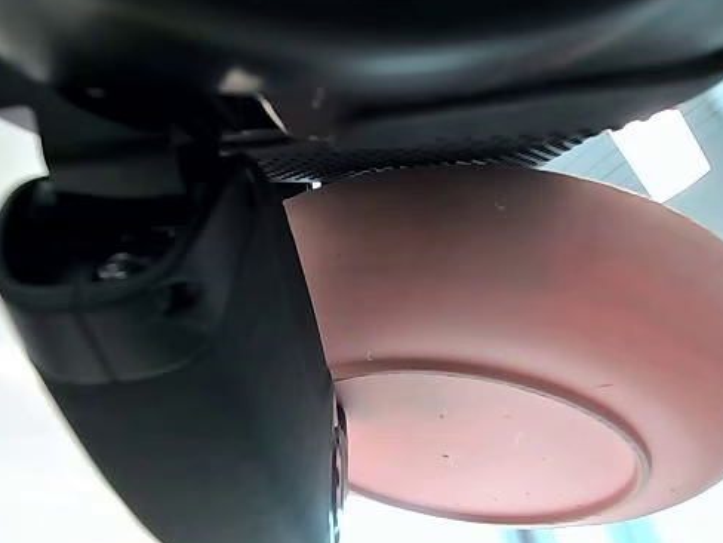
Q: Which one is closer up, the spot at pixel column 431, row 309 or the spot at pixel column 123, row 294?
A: the spot at pixel column 123, row 294
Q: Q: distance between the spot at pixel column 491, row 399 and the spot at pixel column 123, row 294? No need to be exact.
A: 4 inches
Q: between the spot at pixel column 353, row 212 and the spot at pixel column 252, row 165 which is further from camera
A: the spot at pixel column 353, row 212
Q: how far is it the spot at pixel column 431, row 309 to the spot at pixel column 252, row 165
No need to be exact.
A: 2 inches
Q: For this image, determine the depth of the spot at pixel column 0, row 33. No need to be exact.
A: 2 inches
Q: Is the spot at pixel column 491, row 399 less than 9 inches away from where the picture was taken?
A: yes
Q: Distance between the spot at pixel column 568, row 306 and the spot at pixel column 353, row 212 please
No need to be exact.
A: 2 inches
